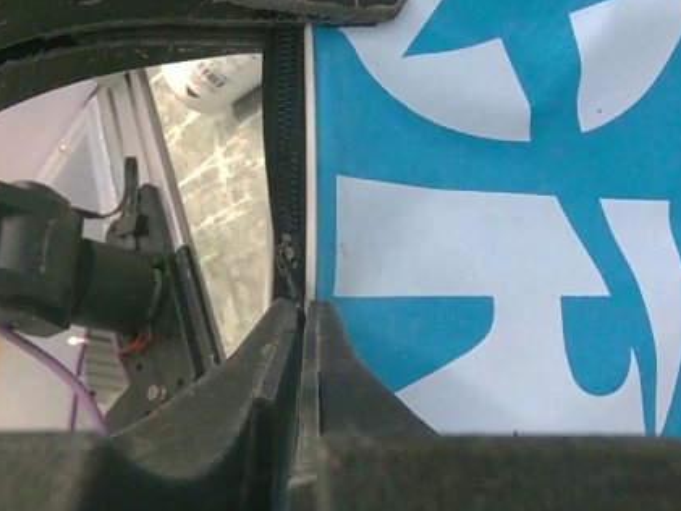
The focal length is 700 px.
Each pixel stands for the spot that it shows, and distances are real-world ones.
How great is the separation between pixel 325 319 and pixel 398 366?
3.7 cm

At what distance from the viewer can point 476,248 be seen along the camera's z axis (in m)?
0.172

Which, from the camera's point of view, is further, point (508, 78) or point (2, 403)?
point (2, 403)

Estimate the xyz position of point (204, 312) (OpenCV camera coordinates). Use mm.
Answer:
(-96, 40, 495)

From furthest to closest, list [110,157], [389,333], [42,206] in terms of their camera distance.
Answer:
[110,157], [42,206], [389,333]

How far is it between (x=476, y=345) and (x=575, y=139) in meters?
0.062

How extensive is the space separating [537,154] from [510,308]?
0.134 ft

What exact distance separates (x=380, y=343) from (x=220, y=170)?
39.0 cm

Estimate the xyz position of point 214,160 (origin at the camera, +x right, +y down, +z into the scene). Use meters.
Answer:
(-0.097, -0.073, 0.534)

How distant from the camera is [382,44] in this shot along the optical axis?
17.1 cm

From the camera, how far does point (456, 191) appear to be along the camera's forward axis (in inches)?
6.77

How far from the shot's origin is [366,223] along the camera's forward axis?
162 millimetres

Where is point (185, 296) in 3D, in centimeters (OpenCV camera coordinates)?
(-11.2, 3.0, 50.7)

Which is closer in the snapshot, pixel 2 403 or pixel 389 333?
pixel 389 333

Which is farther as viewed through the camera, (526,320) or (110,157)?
(110,157)

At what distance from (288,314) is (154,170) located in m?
0.487

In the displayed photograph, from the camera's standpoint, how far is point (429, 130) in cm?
17.1

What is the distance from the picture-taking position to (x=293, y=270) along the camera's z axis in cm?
15.6

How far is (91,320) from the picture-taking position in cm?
49.0

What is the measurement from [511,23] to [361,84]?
46mm

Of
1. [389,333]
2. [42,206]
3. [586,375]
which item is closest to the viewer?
[389,333]

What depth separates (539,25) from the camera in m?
0.180

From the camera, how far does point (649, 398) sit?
0.617 feet
